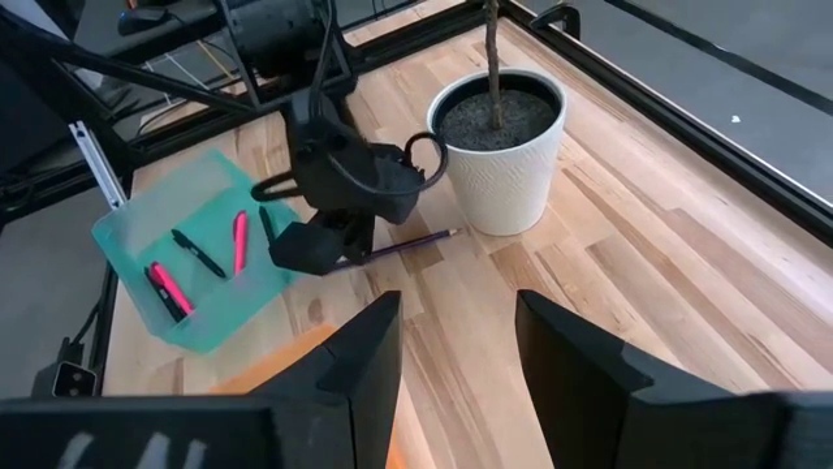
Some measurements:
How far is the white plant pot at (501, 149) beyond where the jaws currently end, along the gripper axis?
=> Around 30.2 centimeters to go.
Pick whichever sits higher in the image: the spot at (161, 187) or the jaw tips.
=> The spot at (161, 187) is higher in the image.
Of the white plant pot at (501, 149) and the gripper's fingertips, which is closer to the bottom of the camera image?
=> The gripper's fingertips are nearer the bottom of the camera image than the white plant pot at (501, 149).
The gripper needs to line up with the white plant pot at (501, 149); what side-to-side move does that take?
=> That's 6.1 centimeters right.
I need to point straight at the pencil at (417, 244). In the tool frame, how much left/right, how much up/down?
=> The gripper should go 1.9 centimeters left and 12.8 centimeters down.
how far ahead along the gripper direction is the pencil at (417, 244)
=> 36.4 centimeters from the fingertips.
